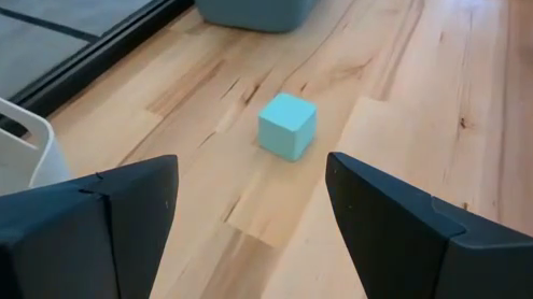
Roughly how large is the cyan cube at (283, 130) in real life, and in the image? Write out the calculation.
Actual size ~ 4.0 cm
Edge pixels: (273, 151), (299, 99)
Size in the image = sqrt((299 - 273)**2 + (151 - 99)**2) = 58 px
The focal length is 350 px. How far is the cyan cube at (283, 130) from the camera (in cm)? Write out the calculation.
Depth = focal length * actual size / size in the image = 350 * 4.0 / 58 = 24.1 cm
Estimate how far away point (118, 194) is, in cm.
6.8
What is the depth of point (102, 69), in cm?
33.9
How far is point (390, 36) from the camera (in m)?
0.34
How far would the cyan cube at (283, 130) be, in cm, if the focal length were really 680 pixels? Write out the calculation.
Depth = focal length * actual size / size in the image = 680 * 4.0 / 58 = 46.9 cm
